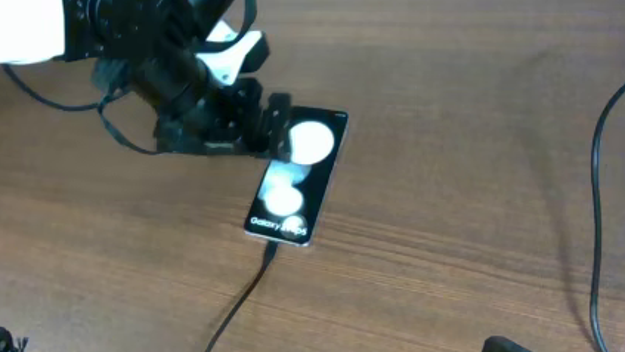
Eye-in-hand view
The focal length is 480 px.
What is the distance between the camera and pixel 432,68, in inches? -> Estimated at 22.6 in.
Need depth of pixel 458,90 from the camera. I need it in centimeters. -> 55.1 cm.
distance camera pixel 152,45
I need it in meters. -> About 0.316 m from the camera.
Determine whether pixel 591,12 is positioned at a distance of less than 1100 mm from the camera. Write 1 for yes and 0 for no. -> 1
